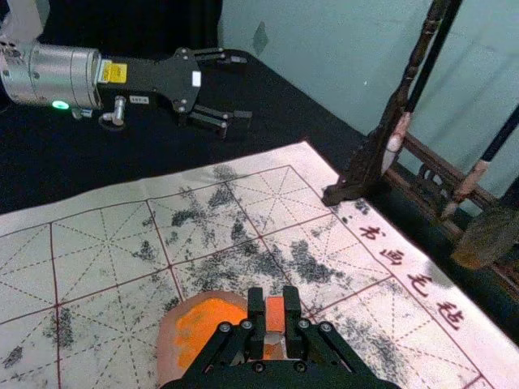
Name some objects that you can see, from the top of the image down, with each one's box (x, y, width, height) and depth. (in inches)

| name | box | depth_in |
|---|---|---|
| calligraphy brush | [381, 0, 81, 174] | 12.6 |
| calligraphy brush | [440, 105, 79, 115] | 10.1 |
| white calligraphy felt mat | [0, 143, 519, 246] | 11.4 |
| calligraphy brush | [451, 177, 68, 92] | 9.0 |

